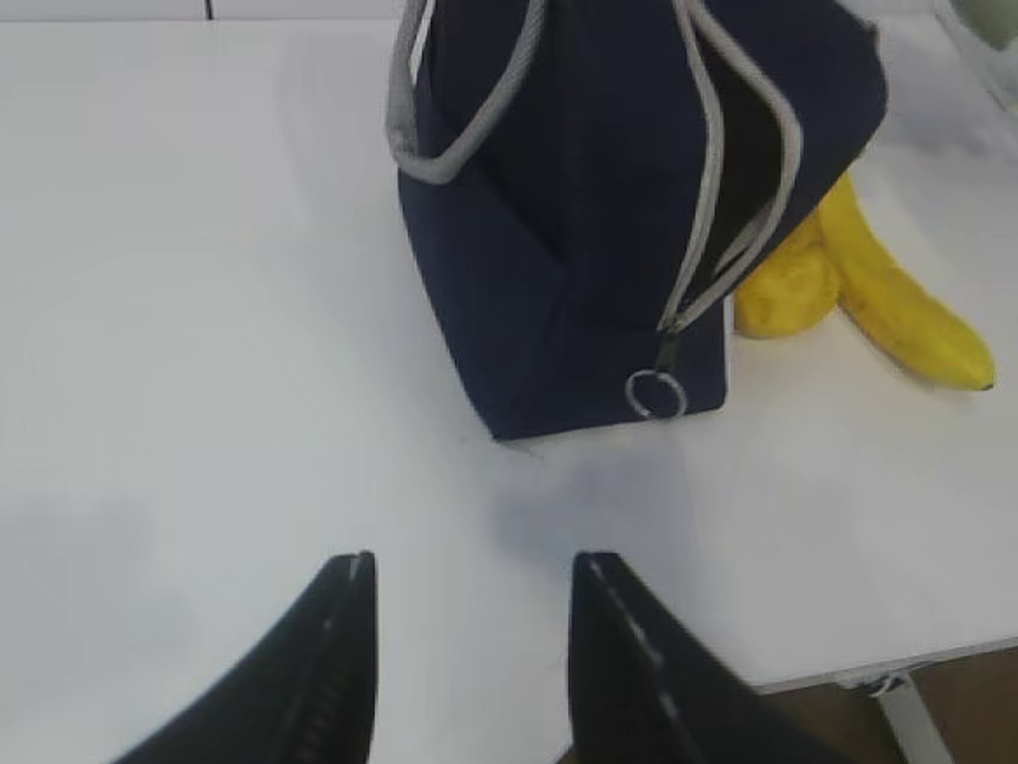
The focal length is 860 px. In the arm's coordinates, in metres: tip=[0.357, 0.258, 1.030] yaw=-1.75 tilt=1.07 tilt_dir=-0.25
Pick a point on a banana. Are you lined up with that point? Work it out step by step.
Banana: at (907, 323)
Going straight down, the gripper lands: below the picture
Gap right in the picture ≈ 0.272 m
Gap up in the picture ≈ 0.291 m
Picture right, in the arm's axes = (cos(yaw), sin(yaw)) = (cos(-1.75), sin(-1.75)) = (-0.178, -0.984)
Picture up, in the arm's axes = (-sin(yaw), cos(yaw)) = (0.984, -0.178)
Move = gap right * picture right + gap up * picture up = 0.272 * (-0.178, -0.984) + 0.291 * (0.984, -0.178) = (0.238, -0.319) m
Goal = tip + move = (0.357, 0.258) + (0.238, -0.319) = (0.595, -0.061) m
Distance to move = sqrt(0.238^2 + (-0.319)^2) = 0.398 m
Lined up (within 0.02 m)? 0.398 >= 0.02, so no
